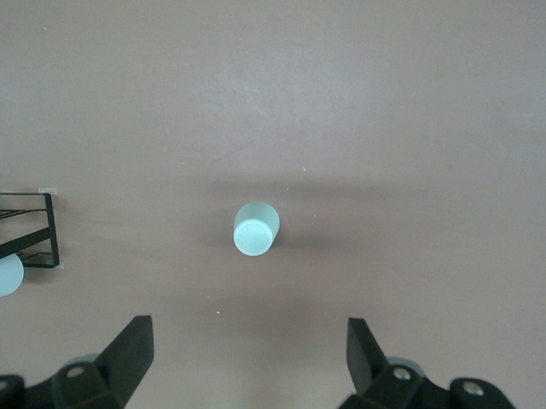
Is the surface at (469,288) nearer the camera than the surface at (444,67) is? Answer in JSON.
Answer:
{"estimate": false}
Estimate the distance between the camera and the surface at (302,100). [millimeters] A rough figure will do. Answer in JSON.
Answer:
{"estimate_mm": 517}
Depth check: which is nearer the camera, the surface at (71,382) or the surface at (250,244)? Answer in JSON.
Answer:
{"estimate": "surface at (71,382)"}
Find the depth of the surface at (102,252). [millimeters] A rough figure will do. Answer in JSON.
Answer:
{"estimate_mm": 577}
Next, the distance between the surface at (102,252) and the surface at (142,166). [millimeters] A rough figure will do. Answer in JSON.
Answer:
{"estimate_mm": 173}
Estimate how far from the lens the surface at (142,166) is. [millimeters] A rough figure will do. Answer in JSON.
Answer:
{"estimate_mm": 543}
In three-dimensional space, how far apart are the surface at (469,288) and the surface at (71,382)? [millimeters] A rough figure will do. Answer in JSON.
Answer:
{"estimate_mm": 633}
